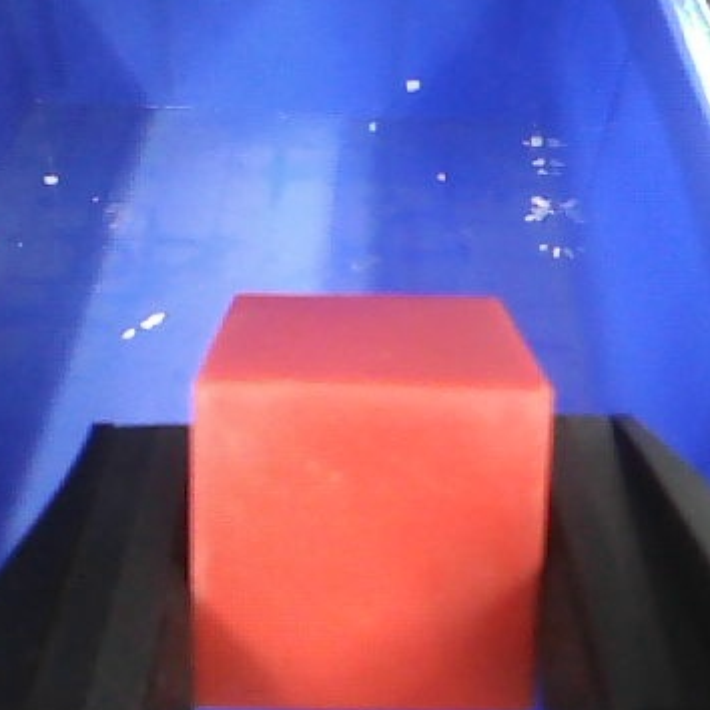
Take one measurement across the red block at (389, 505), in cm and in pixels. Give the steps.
Actual size: about 3.5 cm
Edge pixels: (189, 505), (548, 505)
Apparent size = 548 - 189 = 359 px
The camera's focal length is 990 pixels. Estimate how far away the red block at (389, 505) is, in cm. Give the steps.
Depth = focal length * actual size / apparent size = 990 * 3.5 / 359 = 9.7 cm
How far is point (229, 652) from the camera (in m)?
0.100
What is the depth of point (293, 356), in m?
0.101
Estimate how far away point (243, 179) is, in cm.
55.5
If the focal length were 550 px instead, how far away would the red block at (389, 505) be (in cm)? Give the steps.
Depth = focal length * actual size / apparent size = 550 * 3.5 / 359 = 5.4 cm
